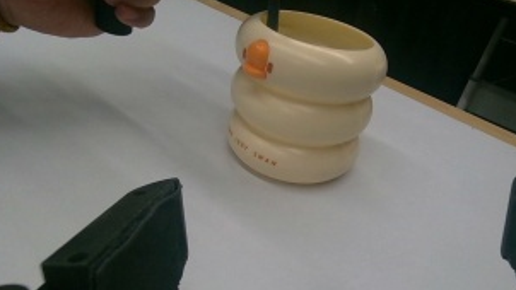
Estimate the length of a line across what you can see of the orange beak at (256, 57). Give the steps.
Actual size ≈ 1.9 cm
Edges: (256, 41), (256, 75)
Size in pixels = 75 − 41 = 34 px
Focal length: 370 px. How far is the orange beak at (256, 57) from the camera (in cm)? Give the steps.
Depth = focal length × actual size / size in pixels = 370 × 1.9 / 34 = 20.7 cm
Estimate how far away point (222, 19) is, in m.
0.56
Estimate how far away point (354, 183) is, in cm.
28.9
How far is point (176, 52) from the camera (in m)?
0.42
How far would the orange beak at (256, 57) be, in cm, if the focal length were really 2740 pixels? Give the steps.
Depth = focal length × actual size / size in pixels = 2740 × 1.9 / 34 = 153.1 cm
